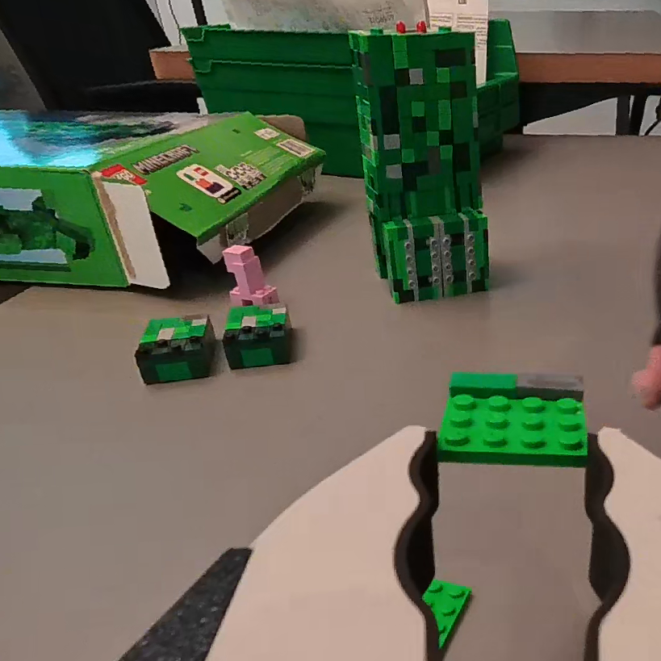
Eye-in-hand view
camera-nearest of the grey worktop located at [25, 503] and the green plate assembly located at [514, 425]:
the green plate assembly
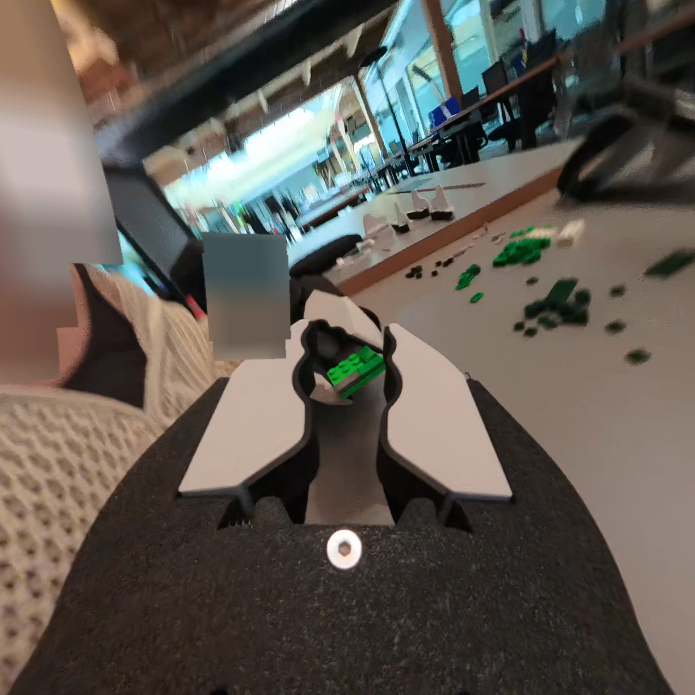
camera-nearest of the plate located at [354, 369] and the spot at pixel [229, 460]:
the spot at pixel [229, 460]
